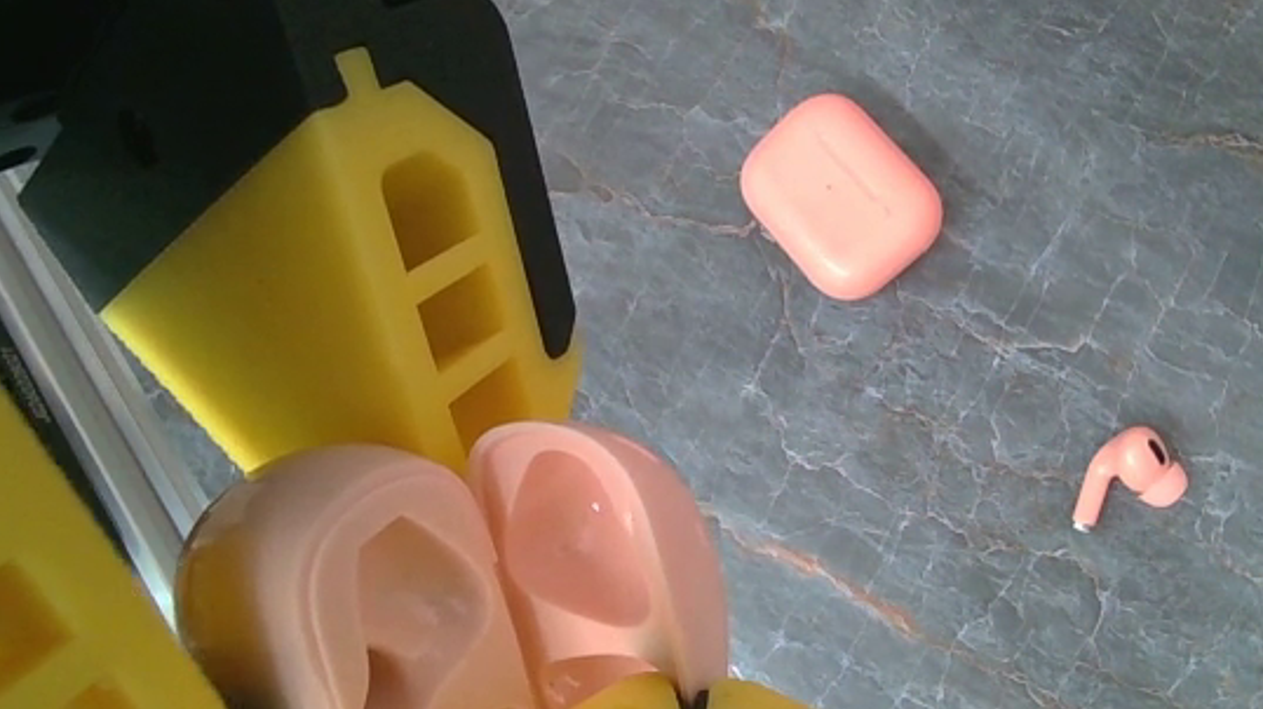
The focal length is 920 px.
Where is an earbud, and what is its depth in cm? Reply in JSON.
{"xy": [1135, 458], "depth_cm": 23.9}
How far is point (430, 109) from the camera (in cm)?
8.6
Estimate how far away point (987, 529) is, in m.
0.26
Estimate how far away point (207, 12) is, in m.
0.08
